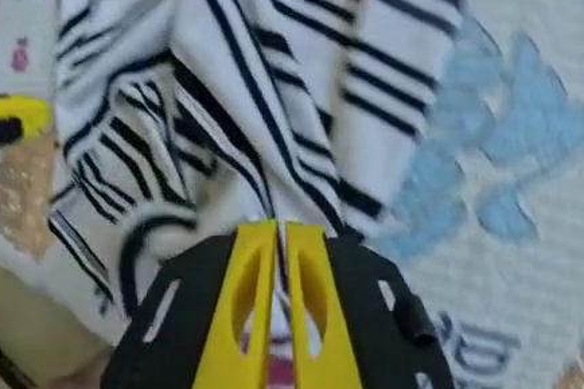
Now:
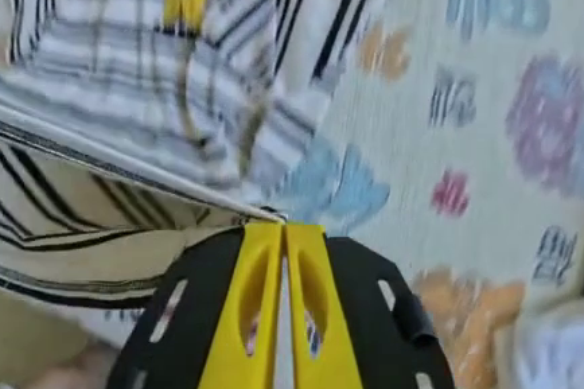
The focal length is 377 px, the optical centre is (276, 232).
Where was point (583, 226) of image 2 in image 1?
out of view
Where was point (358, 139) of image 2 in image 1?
[534, 21]
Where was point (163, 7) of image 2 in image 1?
out of view
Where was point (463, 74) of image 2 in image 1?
out of view
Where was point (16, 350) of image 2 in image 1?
[54, 331]
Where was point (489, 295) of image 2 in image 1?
out of view
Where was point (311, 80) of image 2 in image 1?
out of view
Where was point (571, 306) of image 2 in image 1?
out of view
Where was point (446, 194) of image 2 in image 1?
out of view
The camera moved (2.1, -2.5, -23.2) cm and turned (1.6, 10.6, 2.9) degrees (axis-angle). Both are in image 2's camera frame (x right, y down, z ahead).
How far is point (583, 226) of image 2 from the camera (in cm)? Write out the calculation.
In image 1: out of view, so can't triangulate
Estimated depth: about 40.5 cm
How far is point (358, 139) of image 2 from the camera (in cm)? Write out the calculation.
In image 1: (534, 21)
Lens distortion: too large to triangulate
Estimated depth: about 45.2 cm
